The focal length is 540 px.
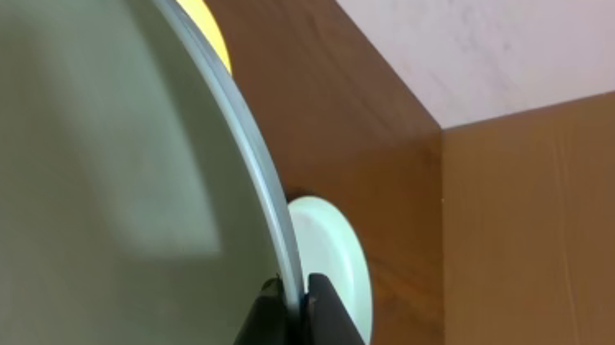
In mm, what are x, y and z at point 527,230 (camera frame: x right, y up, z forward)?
(313, -82, 785)

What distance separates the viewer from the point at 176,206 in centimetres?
11.5

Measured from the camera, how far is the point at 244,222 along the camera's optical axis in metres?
0.108

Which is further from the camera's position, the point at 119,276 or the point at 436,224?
the point at 436,224

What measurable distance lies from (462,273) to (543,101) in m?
0.304

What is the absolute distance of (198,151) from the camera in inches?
4.31

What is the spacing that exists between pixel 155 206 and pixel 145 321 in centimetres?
2.9

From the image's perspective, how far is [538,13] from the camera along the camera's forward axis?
712 mm

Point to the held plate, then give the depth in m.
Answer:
[41, 127], 0.125 m

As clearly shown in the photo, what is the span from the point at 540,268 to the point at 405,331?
0.697 ft

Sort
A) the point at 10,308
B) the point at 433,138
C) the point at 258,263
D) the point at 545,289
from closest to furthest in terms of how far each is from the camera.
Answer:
the point at 258,263 < the point at 10,308 < the point at 545,289 < the point at 433,138

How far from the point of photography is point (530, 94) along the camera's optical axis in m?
0.847

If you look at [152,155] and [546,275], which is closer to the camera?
[152,155]

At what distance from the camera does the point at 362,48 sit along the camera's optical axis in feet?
2.492

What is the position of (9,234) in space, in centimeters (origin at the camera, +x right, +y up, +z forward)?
(-7.7, -1.6, 13.5)

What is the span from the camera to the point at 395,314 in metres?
0.682

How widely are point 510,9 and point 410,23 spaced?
133 millimetres

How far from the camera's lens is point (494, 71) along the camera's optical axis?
2.666ft
